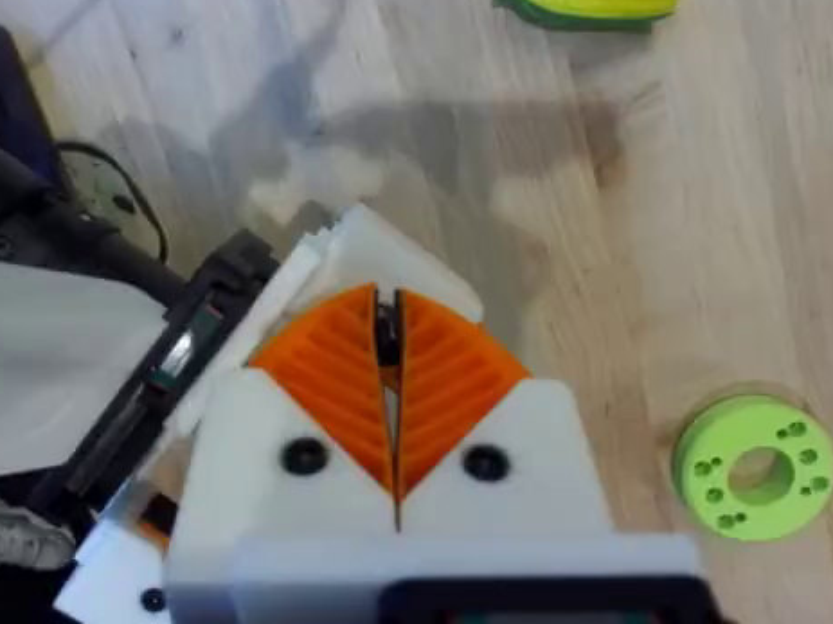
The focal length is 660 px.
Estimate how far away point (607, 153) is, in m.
0.365
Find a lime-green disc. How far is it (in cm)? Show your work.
Pixel: (760, 513)
Edge pixels: (754, 396), (754, 540)
Size in pixels = 540 - 396 = 144 px
True size: about 8.9 cm
Distance from the camera = focal length * true size / size in pixels = 660 * 8.9 / 144 = 40.8 cm
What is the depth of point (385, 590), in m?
0.092
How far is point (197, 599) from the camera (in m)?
0.108
